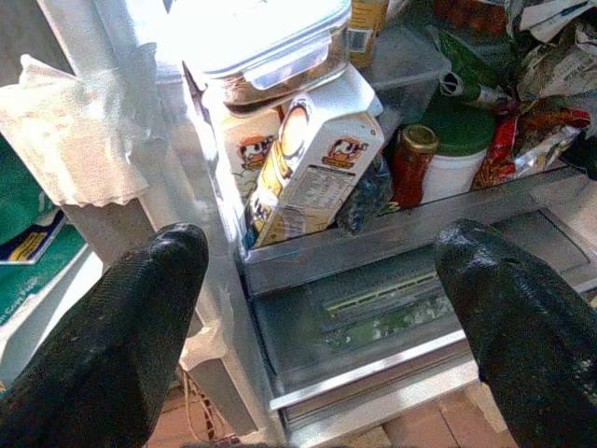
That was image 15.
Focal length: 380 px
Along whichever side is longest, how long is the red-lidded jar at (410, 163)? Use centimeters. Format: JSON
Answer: {"result_cm": 9.7}
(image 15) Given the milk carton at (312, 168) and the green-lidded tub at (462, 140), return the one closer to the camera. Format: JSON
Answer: {"result": "milk carton"}
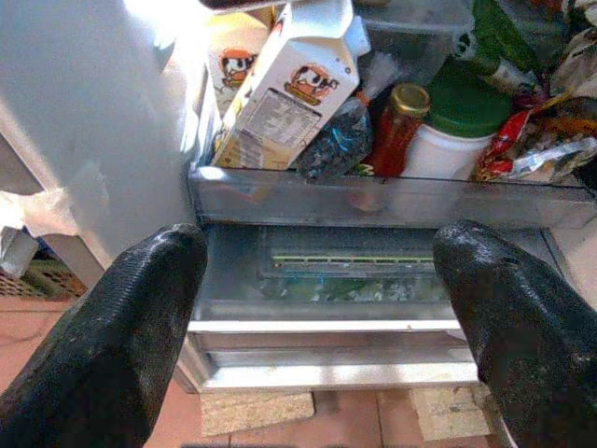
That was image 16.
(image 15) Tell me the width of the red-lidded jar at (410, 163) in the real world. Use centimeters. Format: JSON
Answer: {"result_cm": 3.6}
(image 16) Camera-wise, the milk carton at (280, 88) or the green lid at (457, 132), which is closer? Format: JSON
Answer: {"result": "milk carton"}
